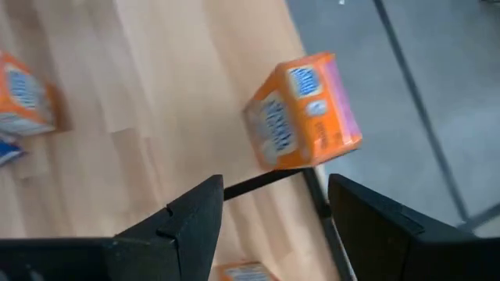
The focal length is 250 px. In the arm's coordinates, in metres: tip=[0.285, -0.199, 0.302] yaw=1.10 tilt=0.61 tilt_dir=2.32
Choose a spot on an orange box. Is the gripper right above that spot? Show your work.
Orange box: at (302, 128)
Spot straight below the gripper: (216, 192)
Offset right in the image ~ 0.035 m
Offset up in the image ~ 0.041 m
Image right, in the arm's axes = (cos(yaw), sin(yaw)) = (cos(1.10), sin(1.10)) = (0.454, 0.891)
Image up, in the arm's axes = (-sin(yaw), cos(yaw)) = (-0.891, 0.454)
Move = offset right * image right + offset up * image up = 0.035 * (0.454, 0.891) + 0.041 * (-0.891, 0.454) = (-0.021, 0.050) m
Target = tip + move = (0.285, -0.199) + (-0.021, 0.050) = (0.264, -0.149) m
Distance to move = sqrt((-0.021)**2 + 0.050**2) = 0.054 m
Lined up (within 0.02 m)? 0.054 >= 0.02, so no
